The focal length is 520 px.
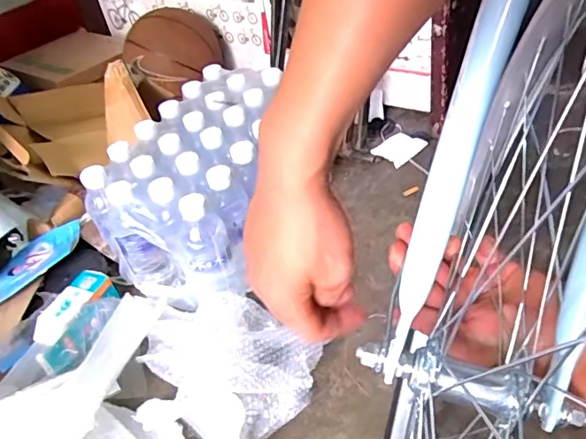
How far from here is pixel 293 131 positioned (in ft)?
1.002

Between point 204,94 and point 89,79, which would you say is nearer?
point 204,94

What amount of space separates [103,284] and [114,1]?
3.128ft

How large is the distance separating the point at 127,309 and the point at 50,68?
83.6 centimetres

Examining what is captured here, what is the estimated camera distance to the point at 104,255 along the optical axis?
2.918 ft

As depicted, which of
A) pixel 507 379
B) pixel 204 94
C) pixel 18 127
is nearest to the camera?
pixel 507 379

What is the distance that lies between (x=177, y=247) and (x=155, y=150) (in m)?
0.155

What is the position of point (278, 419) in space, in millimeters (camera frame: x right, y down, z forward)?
(-17, 236, 611)

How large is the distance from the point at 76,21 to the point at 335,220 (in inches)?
57.96

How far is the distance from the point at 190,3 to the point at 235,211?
0.779 meters

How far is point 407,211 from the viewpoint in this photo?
0.888 meters

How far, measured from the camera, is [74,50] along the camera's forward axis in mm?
1390

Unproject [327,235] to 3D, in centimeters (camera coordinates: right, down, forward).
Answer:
(2.1, 1.0, 32.2)

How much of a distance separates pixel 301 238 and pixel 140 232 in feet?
1.370

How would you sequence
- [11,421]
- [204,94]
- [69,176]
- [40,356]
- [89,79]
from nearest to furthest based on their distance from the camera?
[11,421] < [40,356] < [204,94] < [69,176] < [89,79]

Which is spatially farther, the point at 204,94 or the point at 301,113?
the point at 204,94

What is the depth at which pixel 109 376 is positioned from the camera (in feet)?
2.131

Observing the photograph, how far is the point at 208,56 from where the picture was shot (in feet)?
4.264

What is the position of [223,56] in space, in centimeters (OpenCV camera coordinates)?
(-17.7, -41.6, 131.8)

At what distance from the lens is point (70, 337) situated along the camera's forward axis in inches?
28.34

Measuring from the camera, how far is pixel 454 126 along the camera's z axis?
11.82 inches

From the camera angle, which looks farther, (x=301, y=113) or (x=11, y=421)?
(x=11, y=421)

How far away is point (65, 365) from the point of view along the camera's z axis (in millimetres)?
702
